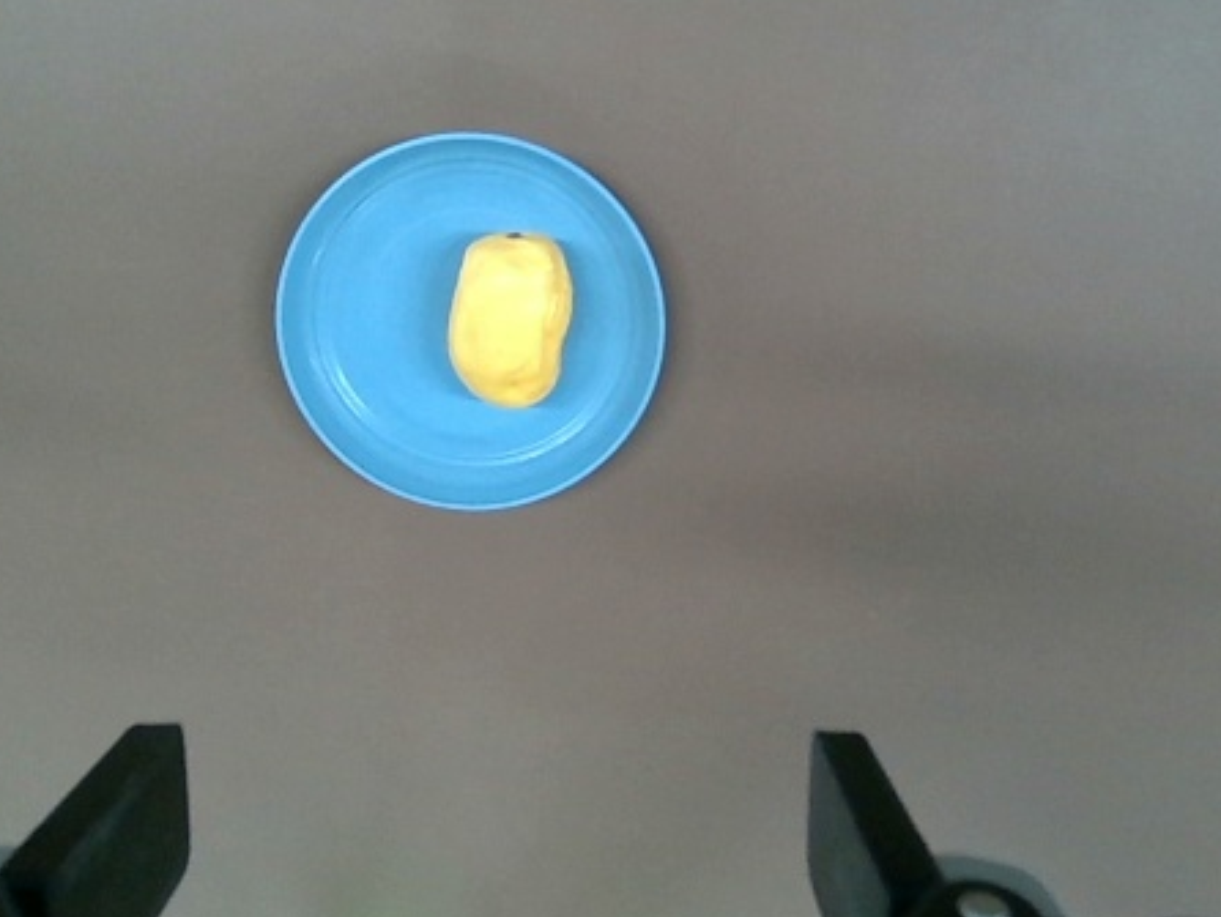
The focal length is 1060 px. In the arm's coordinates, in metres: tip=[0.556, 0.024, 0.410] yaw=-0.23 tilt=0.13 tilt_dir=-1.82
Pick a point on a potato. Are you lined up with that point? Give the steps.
Potato: at (513, 283)
Where the gripper would land: (551, 305)
Error right in the picture ≈ -0.018 m
Error up in the picture ≈ 0.012 m
Picture right, in the arm's axes = (cos(yaw), sin(yaw)) = (cos(-0.23), sin(-0.23)) = (0.974, -0.228)
Picture up, in the arm's axes = (-sin(yaw), cos(yaw)) = (0.228, 0.974)
Move = error right × picture right + error up × picture up = -0.018 × (0.974, -0.228) + 0.012 × (0.228, 0.974) = (-0.015, 0.016) m
New position = tip + move = (0.556, 0.024) + (-0.015, 0.016) = (0.541, 0.040) m
Length of the move = √((-0.015)² + 0.016²) = 0.022 m
Lined up (within 0.02 m)? 0.022 ≥ 0.02, so no
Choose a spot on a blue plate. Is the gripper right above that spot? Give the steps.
Blue plate: at (373, 261)
Where the gripper would land: (551, 305)
Error right in the picture ≈ -0.094 m
Error up in the picture ≈ 0.018 m
Picture right, in the arm's axes = (cos(yaw), sin(yaw)) = (cos(-0.23), sin(-0.23)) = (0.974, -0.228)
Picture up, in the arm's axes = (-sin(yaw), cos(yaw)) = (0.228, 0.974)
Move = error right × picture right + error up × picture up = -0.094 × (0.974, -0.228) + 0.018 × (0.228, 0.974) = (-0.087, 0.039) m
New position = tip + move = (0.556, 0.024) + (-0.087, 0.039) = (0.469, 0.063) m
Length of the move = √((-0.087)² + 0.039²) = 0.095 m
Lined up (within 0.02 m)? 0.095 ≥ 0.02, so no
